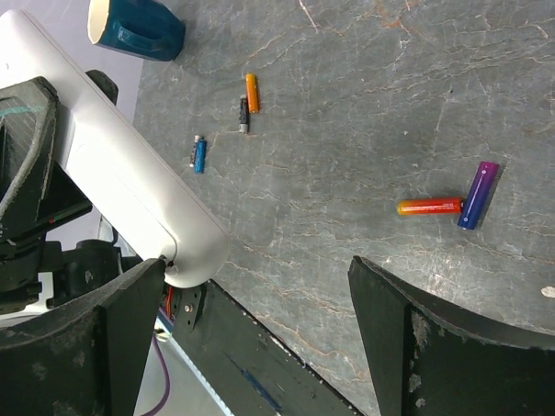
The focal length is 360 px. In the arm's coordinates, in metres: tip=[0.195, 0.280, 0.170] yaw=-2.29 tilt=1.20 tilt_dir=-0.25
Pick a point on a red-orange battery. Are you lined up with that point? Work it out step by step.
Red-orange battery: at (443, 206)
Going straight down, the gripper lands at: (423, 258)
Gap right in the image ≈ 0.020 m
Gap up in the image ≈ 0.035 m
Image right, in the arm's axes = (cos(yaw), sin(yaw)) = (cos(-2.29), sin(-2.29)) = (-0.659, -0.752)
Image up, in the arm's axes = (-sin(yaw), cos(yaw)) = (0.752, -0.659)
Move = gap right · image right + gap up · image up = 0.020 · (-0.659, -0.752) + 0.035 · (0.752, -0.659) = (0.013, -0.038) m
Goal = tip + move = (0.195, 0.280) + (0.013, -0.038) = (0.208, 0.242) m
Length of the move = √(0.013² + (-0.038)²) = 0.040 m
Lined up (within 0.02 m)? 0.040 ≥ 0.02, so no
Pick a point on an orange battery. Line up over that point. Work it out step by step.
Orange battery: at (252, 82)
Going straight down, the gripper lands at: (423, 258)
Gap right in the image ≈ -0.169 m
Gap up in the image ≈ 0.191 m
Image right, in the arm's axes = (cos(yaw), sin(yaw)) = (cos(-2.29), sin(-2.29)) = (-0.659, -0.752)
Image up, in the arm's axes = (-sin(yaw), cos(yaw)) = (0.752, -0.659)
Move = gap right · image right + gap up · image up = -0.169 · (-0.659, -0.752) + 0.191 · (0.752, -0.659) = (0.255, 0.001) m
Goal = tip + move = (0.195, 0.280) + (0.255, 0.001) = (0.450, 0.281) m
Length of the move = √(0.255² + 0.001²) = 0.255 m
Lined up before moving (within 0.02 m)? 0.255 ≥ 0.02, so no
